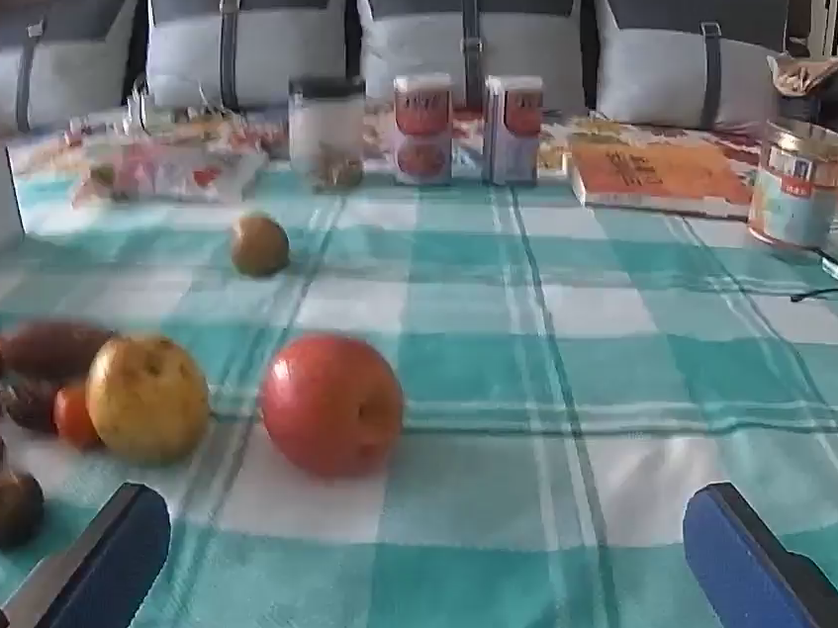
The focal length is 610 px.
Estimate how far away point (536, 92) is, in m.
0.62
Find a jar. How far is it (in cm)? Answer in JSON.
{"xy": [323, 107], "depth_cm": 62.0}
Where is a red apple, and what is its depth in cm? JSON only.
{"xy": [327, 393], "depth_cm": 26.4}
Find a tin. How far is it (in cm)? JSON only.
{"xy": [421, 98], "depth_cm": 61.0}
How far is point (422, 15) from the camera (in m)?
1.32
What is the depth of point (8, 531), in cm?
22.3
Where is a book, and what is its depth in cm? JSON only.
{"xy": [691, 174], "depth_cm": 65.1}
